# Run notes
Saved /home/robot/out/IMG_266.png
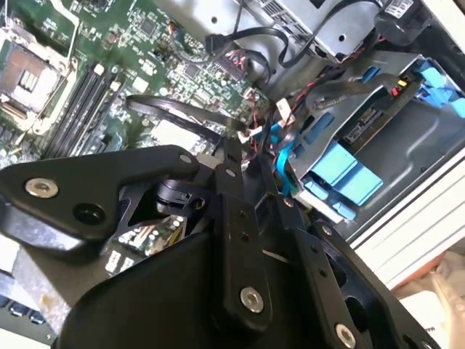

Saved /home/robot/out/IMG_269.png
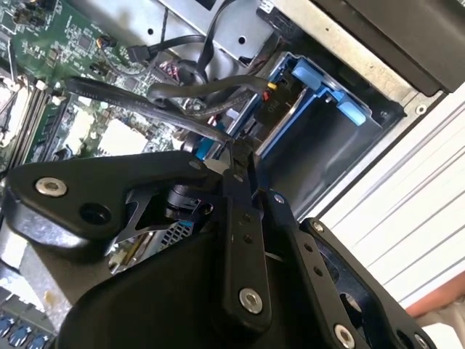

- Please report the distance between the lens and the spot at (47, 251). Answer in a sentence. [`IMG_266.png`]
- It's 6.4 centimeters away.
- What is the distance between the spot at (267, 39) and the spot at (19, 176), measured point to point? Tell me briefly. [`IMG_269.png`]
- Just about 17.9 centimeters.
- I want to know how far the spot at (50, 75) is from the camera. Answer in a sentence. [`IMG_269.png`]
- The depth is 30.8 centimeters.
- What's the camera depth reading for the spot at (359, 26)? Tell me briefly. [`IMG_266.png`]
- 22.0 centimeters.
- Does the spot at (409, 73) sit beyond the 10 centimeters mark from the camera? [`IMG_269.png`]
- yep
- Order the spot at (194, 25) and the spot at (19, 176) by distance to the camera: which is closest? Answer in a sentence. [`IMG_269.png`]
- The spot at (19, 176) is nearer.
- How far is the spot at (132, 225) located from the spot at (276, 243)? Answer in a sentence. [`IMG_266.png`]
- I get 5.0 centimeters.
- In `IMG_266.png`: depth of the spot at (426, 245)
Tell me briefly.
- About 45.0 centimeters.
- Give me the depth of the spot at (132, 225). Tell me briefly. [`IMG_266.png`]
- Estimated at 9.6 centimeters.
